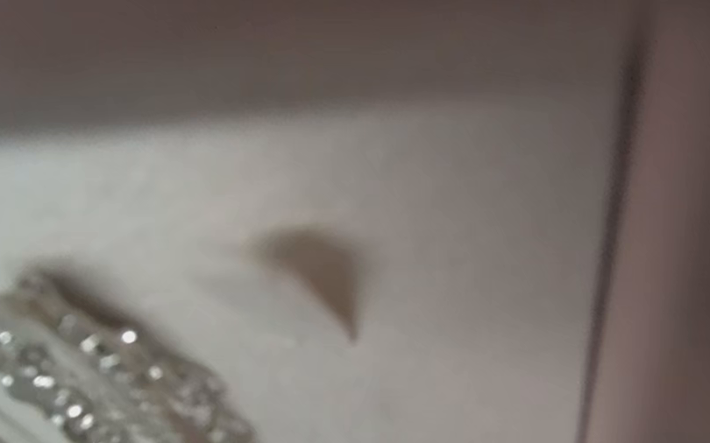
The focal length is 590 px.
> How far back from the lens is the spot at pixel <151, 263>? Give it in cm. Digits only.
5.0
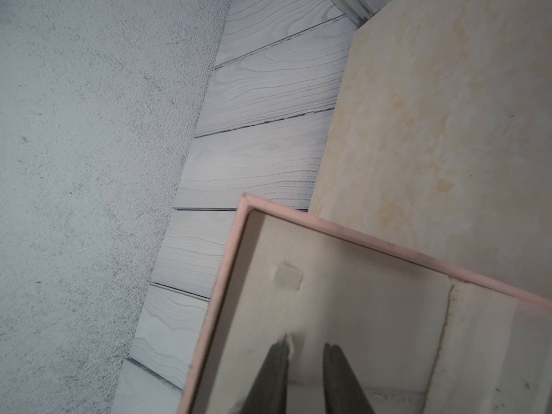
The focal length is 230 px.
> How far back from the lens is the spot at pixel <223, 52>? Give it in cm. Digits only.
52.0
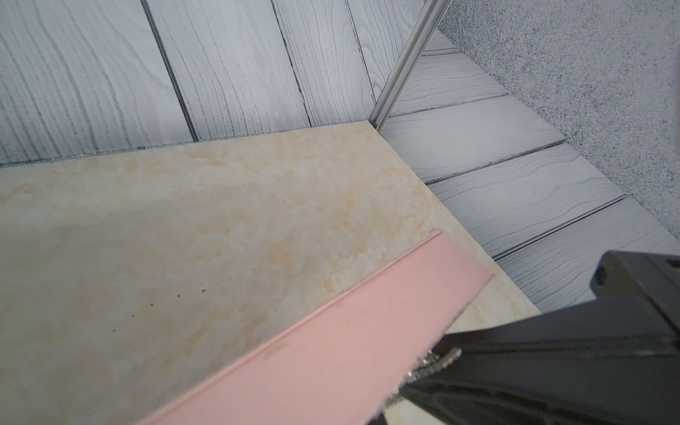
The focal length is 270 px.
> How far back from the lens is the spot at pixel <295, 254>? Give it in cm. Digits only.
35.3
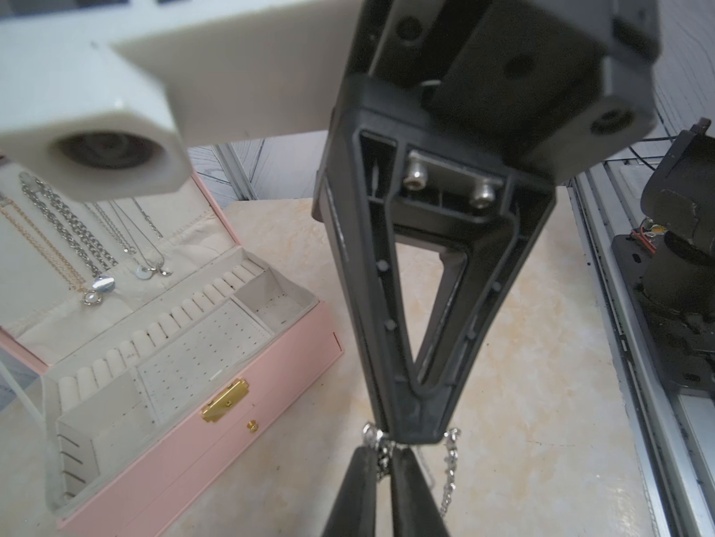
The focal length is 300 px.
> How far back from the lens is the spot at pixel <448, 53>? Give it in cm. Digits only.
7.0
